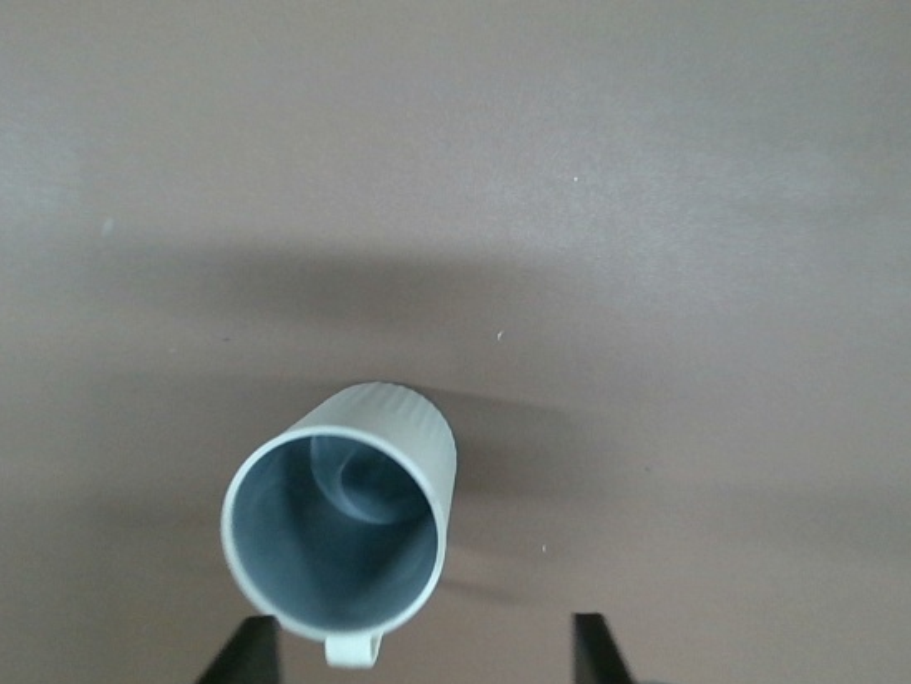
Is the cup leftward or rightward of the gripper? Left.
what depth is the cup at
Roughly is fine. 32 cm.
